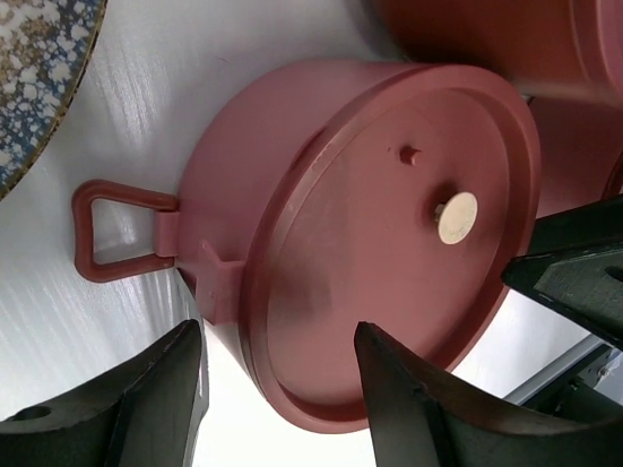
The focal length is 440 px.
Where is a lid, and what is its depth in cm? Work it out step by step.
Position in the image: (394, 226)
Endpoints: (271, 403), (509, 86)
Size in the image = sqrt((509 - 271)**2 + (403 - 86)**2) = 396 px
Real size ~ 13.4 cm
Distance from the camera = focal length * real size / size in the image = 440 * 13.4 / 396 = 14.9 cm
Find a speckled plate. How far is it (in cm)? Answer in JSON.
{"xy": [5, 62], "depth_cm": 11.9}
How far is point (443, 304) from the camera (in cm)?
20.0
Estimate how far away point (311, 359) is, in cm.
16.3
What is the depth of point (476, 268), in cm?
20.1
